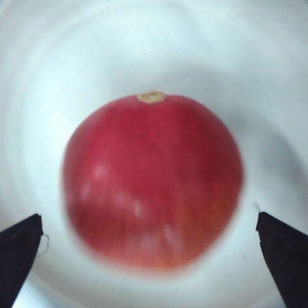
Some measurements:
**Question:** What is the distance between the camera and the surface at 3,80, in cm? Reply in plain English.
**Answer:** The depth of the surface at 3,80 is 15.1 cm.

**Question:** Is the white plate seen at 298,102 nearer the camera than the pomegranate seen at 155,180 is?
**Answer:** No

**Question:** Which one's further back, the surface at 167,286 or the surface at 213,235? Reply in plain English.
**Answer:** Given the surface at 167,286 and the surface at 213,235, the farther one from the lens is the surface at 167,286.

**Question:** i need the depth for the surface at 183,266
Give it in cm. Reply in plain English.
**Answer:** Relative to the camera, the surface at 183,266 sits at a depth of 11.0 cm.

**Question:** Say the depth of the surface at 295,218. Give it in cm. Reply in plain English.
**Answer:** The distance from the camera to the surface at 295,218 comes out to 16.3 cm.

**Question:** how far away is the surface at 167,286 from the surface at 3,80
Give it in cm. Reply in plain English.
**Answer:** Measured point to point, the surface at 3,80 and the surface at 167,286 are 15.3 cm apart.

